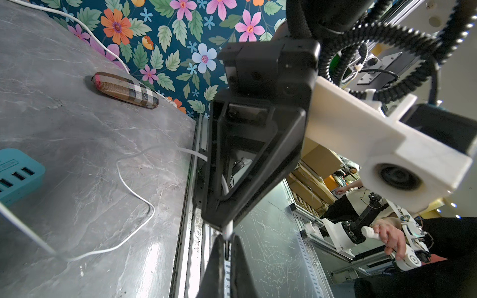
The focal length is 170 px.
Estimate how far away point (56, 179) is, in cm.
25.0
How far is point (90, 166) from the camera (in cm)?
29.4
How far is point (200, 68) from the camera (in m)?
0.61
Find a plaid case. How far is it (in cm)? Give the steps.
Location: (121, 88)
Edge pixels: (122, 100), (128, 79)
Size in the image = √((128 − 122)² + (100 − 79)²) = 22 px
Real size ≈ 6.0 cm
Depth = focal length × real size / size in the image = 170 × 6.0 / 22 = 46.4 cm
